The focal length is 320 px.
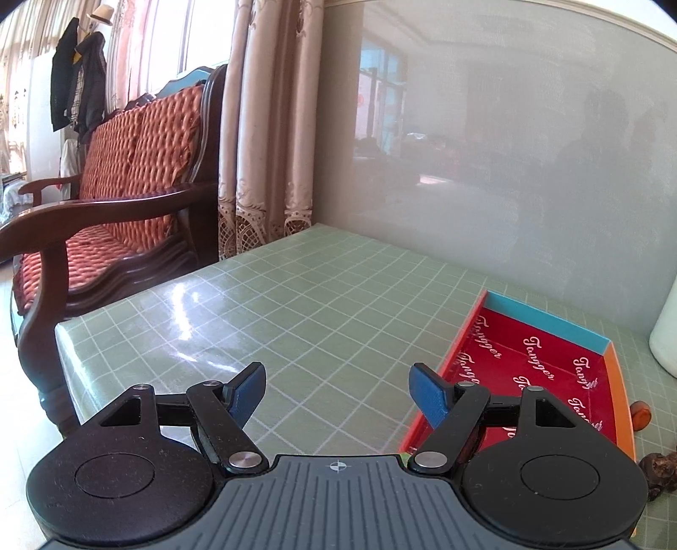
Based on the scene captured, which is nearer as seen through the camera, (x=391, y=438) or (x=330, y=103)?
(x=391, y=438)

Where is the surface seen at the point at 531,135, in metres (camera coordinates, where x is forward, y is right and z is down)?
(0.404, 0.319, -0.261)

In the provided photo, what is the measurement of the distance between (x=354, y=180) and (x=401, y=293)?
0.319 metres

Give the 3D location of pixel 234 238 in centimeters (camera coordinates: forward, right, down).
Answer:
(66.8, -23.0, -12.0)

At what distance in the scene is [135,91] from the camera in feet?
4.025

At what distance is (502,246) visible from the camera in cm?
50.2

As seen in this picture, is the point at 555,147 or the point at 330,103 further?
the point at 330,103

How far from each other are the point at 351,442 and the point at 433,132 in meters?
0.519

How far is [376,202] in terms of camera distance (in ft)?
2.026

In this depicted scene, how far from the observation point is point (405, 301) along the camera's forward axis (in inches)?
15.68

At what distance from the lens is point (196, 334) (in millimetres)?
297

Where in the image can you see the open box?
(615, 367)

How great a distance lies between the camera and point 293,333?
0.319 meters

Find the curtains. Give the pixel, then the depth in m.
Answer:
(270, 127), 0.575 m

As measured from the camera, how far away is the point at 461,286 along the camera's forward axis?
1.486ft

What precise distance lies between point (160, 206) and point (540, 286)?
2.493 feet

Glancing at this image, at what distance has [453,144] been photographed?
0.490 meters

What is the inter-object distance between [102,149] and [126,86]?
16.30 inches

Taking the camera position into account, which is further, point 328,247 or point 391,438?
point 328,247
